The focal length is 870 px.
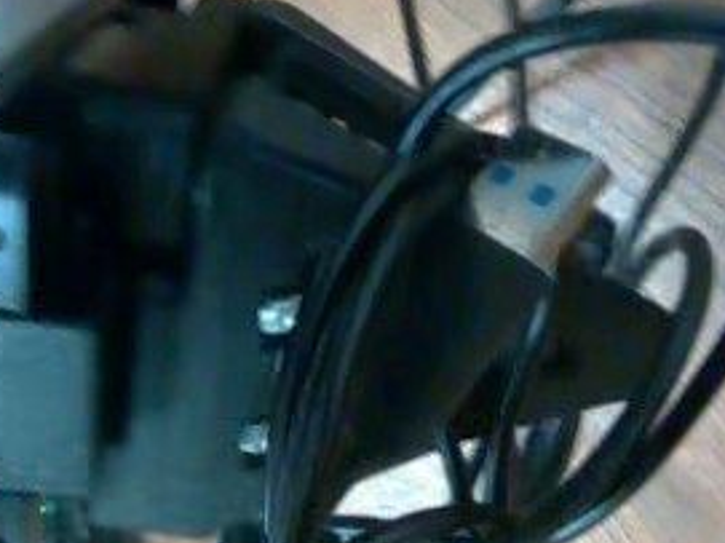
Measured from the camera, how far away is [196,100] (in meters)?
0.110

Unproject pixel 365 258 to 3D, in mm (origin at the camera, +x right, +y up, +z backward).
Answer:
(0, 2, -106)

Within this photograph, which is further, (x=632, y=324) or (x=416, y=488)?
(x=416, y=488)

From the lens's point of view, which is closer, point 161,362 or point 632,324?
point 161,362

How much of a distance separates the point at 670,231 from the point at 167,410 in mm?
155

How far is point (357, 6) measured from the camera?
348 millimetres

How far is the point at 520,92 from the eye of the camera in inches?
10.84

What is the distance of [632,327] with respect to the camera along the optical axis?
0.137 m

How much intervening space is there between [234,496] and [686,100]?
6.60 inches

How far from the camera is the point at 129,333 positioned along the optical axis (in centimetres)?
11.1

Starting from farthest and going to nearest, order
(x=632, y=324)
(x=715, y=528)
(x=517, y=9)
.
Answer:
(x=517, y=9) > (x=715, y=528) > (x=632, y=324)

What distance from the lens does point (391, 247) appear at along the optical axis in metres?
0.108

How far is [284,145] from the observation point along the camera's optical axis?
4.33 inches

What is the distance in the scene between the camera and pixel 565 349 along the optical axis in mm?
137

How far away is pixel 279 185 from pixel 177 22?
1.71 inches

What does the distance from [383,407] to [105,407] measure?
39 mm

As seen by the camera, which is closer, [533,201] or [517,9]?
[533,201]

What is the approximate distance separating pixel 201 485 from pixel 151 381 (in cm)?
1.9

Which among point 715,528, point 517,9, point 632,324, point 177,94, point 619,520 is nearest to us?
point 177,94

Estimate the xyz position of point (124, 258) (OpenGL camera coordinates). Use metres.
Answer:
(-0.030, 0.002, -0.107)

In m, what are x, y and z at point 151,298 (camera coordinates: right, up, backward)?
(-0.027, -0.003, -0.109)

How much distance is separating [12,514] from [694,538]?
0.166m

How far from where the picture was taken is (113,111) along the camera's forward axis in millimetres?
104
